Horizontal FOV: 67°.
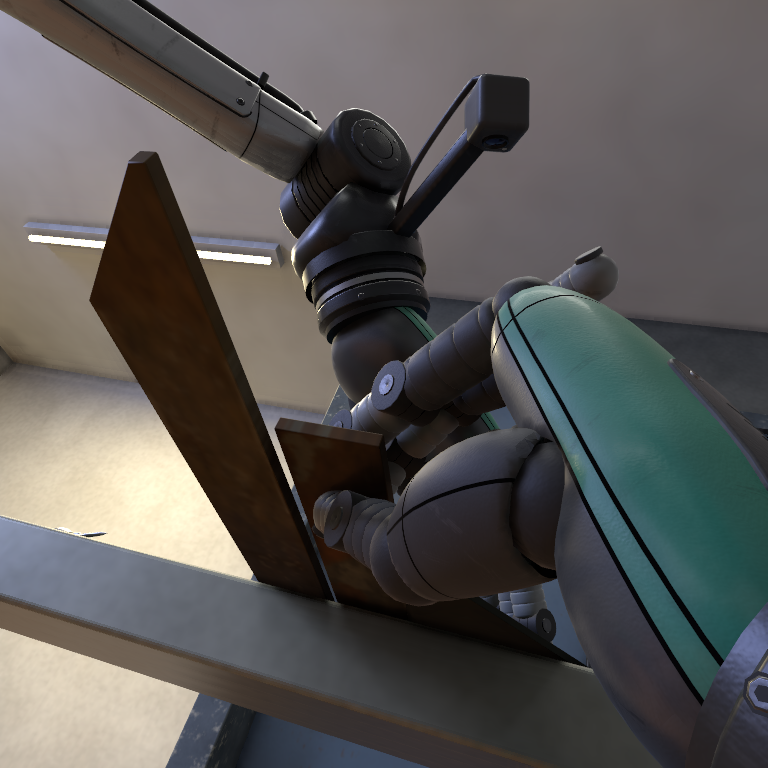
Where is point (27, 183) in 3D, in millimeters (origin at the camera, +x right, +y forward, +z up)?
(-1468, 2382, 826)

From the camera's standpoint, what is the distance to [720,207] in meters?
1.661

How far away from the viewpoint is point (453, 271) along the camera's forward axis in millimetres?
2096

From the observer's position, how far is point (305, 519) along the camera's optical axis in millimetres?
1373

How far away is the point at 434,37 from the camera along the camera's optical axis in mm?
1547

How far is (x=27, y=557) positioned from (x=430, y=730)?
203 mm

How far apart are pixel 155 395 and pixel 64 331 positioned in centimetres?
340.5

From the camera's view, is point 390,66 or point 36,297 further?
point 36,297

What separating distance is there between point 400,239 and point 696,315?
1.965 meters

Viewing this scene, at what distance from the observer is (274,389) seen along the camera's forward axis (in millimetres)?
2963

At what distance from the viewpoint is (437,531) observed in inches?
4.22

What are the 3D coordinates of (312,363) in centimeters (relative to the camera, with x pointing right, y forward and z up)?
(-33.6, 271.9, 9.6)

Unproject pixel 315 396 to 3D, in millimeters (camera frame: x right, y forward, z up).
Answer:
(-344, 2907, -63)

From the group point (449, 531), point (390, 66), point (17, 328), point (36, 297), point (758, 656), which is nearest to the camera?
point (758, 656)

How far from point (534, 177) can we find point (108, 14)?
1.670m

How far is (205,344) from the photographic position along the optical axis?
140 millimetres

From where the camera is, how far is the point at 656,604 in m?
0.072

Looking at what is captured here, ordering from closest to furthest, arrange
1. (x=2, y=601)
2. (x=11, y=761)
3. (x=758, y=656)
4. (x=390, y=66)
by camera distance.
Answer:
(x=758, y=656) < (x=2, y=601) < (x=390, y=66) < (x=11, y=761)

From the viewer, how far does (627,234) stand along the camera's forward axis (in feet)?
5.912

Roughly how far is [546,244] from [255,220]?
1069mm

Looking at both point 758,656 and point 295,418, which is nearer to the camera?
point 758,656

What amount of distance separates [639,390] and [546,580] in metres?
0.037
